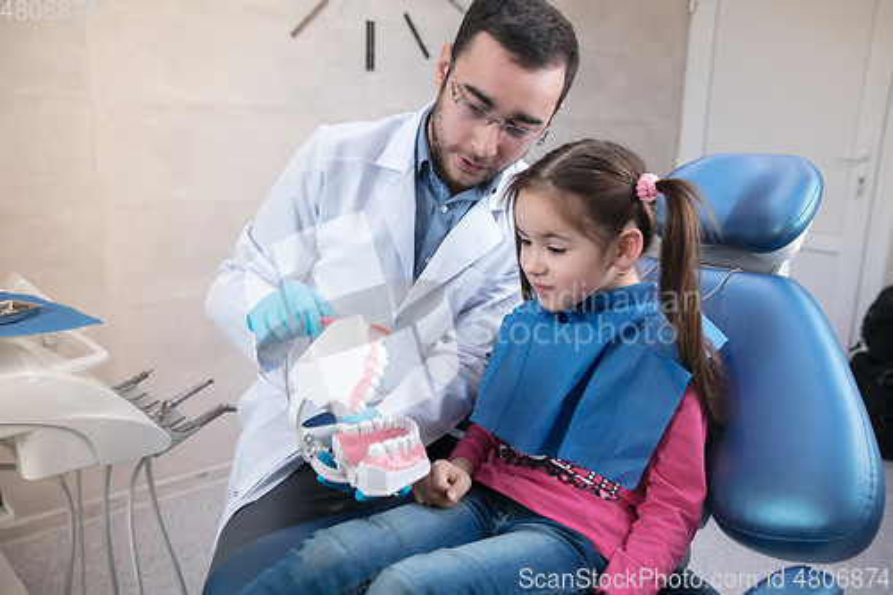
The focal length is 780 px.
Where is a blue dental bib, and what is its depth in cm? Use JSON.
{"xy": [586, 381], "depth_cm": 101.6}
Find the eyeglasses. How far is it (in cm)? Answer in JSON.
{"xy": [492, 118], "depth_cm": 111.3}
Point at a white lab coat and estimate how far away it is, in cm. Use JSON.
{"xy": [363, 276], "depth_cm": 122.8}
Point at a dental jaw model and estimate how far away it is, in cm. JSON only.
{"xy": [349, 393], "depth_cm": 92.4}
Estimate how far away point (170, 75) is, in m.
1.63
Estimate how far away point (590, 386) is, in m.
0.99
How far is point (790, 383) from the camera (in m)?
0.91
